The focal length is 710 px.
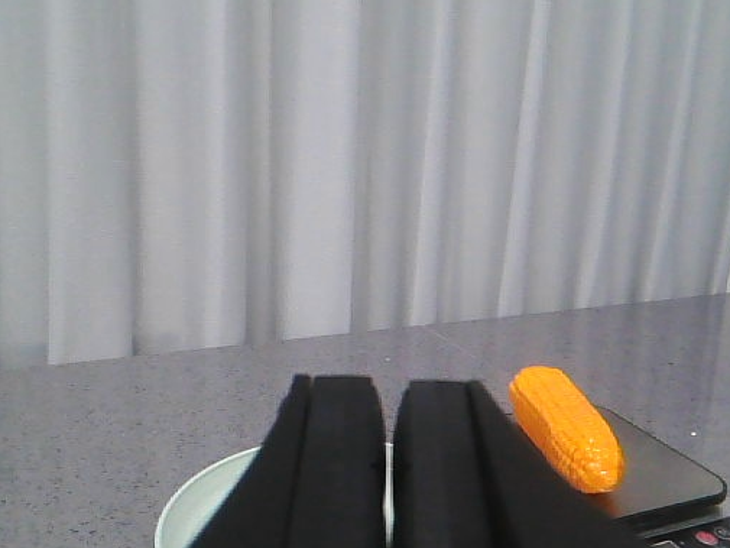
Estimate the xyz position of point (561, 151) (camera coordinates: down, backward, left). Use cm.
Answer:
(-15.7, -89.4, -25.0)

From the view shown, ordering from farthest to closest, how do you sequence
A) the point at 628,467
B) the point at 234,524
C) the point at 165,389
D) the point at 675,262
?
1. the point at 675,262
2. the point at 165,389
3. the point at 628,467
4. the point at 234,524

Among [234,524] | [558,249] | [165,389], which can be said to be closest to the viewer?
[234,524]

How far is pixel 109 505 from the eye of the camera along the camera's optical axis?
0.478 m

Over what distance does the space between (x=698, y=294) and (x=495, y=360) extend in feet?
1.673

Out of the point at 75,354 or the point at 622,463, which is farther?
the point at 75,354

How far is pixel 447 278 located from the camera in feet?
2.929

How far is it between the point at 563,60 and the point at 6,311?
687 millimetres

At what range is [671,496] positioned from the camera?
44.0 centimetres

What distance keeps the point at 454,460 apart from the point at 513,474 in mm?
12

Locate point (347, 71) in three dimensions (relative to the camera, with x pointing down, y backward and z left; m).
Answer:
(-0.217, -0.759, 0.018)

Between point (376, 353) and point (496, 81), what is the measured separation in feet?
1.156

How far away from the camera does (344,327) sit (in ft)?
2.772

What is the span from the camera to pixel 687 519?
17.17 inches

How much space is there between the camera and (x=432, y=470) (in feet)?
0.300

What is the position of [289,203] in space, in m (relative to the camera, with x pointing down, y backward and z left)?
(-0.079, -0.789, 0.083)

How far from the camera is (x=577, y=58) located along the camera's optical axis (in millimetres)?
878

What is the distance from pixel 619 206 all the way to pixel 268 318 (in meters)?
0.514

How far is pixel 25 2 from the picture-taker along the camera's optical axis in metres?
0.648

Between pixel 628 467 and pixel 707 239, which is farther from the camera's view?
pixel 707 239

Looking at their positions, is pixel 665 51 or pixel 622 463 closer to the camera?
pixel 622 463

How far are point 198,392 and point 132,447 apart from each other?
11.1 cm

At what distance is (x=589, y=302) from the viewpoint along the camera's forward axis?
0.982 meters
